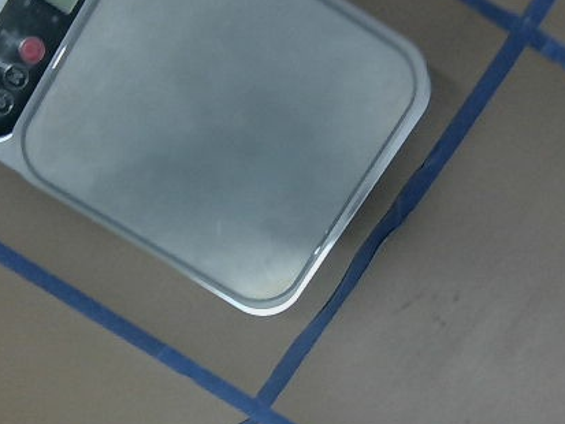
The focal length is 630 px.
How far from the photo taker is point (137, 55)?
0.28m

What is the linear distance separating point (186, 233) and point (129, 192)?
3.1cm

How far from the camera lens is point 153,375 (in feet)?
1.08

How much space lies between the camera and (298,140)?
0.28 m

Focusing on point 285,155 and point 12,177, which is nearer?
point 285,155

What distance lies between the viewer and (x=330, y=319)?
0.33 m

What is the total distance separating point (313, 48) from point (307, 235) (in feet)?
0.27

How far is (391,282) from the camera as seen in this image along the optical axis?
33.0 cm

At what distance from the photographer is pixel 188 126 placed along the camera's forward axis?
28.0 centimetres

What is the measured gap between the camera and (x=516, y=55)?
0.32 metres

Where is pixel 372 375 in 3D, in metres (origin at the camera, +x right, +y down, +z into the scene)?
(0.048, 0.087, 0.336)

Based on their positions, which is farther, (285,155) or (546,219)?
(546,219)

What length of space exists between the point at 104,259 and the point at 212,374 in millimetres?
82

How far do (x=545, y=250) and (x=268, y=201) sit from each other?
0.496ft

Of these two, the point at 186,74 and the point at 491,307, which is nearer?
the point at 186,74

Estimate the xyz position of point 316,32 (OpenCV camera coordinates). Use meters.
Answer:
(0.015, -0.078, 0.278)

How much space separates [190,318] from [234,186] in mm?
84

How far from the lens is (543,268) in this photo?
0.33 m

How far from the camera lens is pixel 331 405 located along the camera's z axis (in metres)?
0.34

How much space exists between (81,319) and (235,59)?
0.15 meters

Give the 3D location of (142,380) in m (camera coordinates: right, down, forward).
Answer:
(-0.073, 0.089, 0.329)
